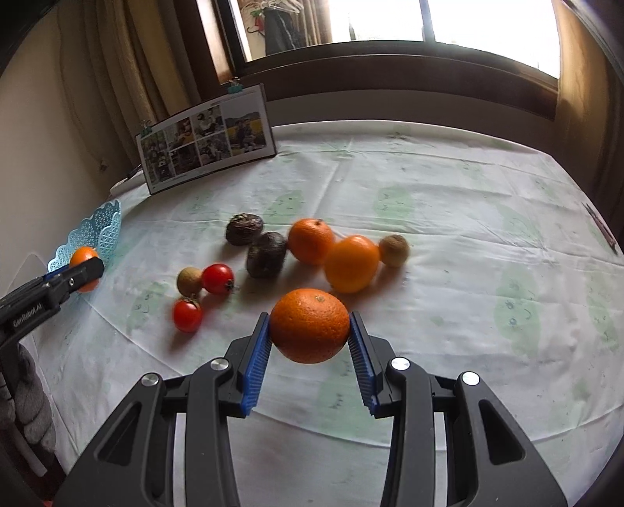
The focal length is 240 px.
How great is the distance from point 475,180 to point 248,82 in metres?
0.770

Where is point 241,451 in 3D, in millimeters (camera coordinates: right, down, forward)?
(-42, 118, 106)

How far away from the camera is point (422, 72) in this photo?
1.543ft

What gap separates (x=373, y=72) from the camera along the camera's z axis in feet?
1.723

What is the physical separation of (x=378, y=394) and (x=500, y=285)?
15.8cm

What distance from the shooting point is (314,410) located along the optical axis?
121 mm

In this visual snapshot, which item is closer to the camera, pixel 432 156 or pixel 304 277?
pixel 304 277

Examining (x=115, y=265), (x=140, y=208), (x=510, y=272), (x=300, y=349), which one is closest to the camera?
(x=300, y=349)

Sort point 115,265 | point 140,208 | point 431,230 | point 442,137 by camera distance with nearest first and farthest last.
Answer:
point 431,230 → point 115,265 → point 442,137 → point 140,208

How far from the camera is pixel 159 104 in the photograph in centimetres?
63.5

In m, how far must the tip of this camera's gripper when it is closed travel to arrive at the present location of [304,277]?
0.070

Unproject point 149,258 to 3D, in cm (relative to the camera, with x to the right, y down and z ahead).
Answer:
(-20.8, 0.1, 26.0)

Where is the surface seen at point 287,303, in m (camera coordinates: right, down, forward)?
(-0.011, 0.021, 0.110)

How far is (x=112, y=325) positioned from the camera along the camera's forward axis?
0.192 metres

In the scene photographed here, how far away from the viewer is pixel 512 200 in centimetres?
21.3

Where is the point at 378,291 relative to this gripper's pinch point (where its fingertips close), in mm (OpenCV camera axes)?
(49, -11, 43)

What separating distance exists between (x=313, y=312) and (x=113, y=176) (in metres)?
1.132

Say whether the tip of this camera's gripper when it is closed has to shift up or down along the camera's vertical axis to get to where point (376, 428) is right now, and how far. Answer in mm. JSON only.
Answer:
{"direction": "down", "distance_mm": 60}

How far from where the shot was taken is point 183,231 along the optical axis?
28.6 cm

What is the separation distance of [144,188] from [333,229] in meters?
0.531

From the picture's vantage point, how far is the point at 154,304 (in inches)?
7.96

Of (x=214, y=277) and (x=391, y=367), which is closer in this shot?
(x=391, y=367)

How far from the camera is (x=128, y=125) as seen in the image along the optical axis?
0.663m

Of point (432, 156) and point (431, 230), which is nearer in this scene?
point (431, 230)

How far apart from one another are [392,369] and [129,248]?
38.2 cm

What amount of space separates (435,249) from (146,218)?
434mm

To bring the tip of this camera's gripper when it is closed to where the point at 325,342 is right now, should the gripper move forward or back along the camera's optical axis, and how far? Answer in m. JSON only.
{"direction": "back", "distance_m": 0.028}
